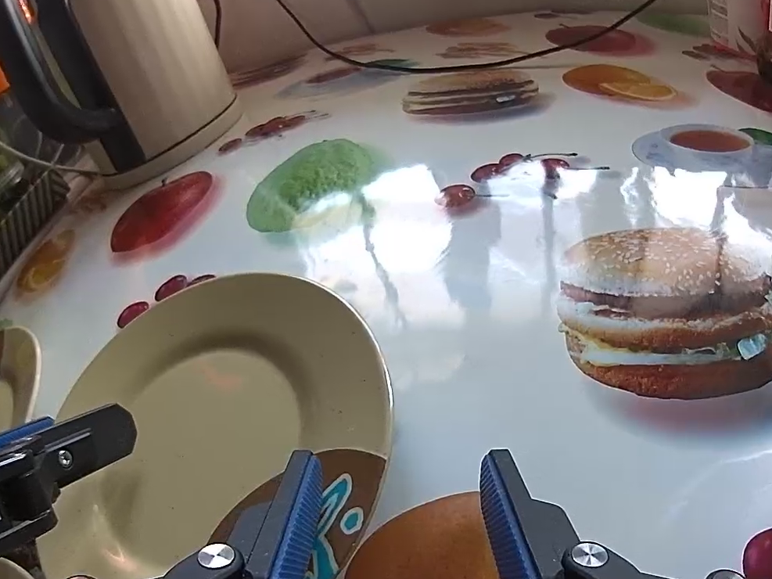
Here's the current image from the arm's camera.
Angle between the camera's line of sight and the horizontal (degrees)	43
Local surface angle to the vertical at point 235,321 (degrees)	65
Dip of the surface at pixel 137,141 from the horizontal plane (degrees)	87
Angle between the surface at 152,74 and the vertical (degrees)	1
